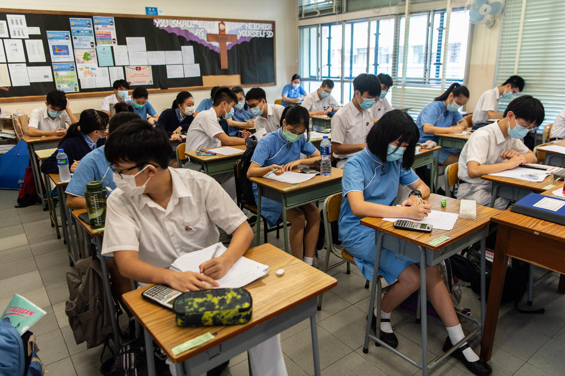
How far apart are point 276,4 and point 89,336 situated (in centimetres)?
789

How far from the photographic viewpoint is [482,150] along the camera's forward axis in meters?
2.76

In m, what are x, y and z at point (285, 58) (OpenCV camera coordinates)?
(0.06, -2.98, 8.55)

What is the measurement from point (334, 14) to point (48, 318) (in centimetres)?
720

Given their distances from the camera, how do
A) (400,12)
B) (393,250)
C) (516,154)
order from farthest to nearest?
(400,12)
(516,154)
(393,250)

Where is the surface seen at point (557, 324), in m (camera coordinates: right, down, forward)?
(1.64, 0.82, 2.23)

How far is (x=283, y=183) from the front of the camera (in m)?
2.54

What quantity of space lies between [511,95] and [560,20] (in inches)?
40.8

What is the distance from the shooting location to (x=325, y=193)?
2.65 metres

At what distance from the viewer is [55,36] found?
5.84 meters

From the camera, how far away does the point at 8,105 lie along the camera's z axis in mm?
5656

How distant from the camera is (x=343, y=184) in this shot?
208 cm

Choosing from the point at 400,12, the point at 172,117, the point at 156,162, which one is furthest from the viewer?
the point at 400,12

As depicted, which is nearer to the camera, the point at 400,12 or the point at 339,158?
the point at 339,158

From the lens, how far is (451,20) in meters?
5.79

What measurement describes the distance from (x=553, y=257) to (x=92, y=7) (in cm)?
700

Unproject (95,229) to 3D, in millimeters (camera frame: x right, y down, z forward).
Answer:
(-934, 207, 1857)

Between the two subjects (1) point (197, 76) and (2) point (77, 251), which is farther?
(1) point (197, 76)

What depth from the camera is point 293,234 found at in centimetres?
269

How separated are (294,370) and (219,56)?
269 inches

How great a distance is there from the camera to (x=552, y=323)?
2.23 meters

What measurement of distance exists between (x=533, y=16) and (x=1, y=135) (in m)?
7.52

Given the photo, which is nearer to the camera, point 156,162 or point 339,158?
point 156,162
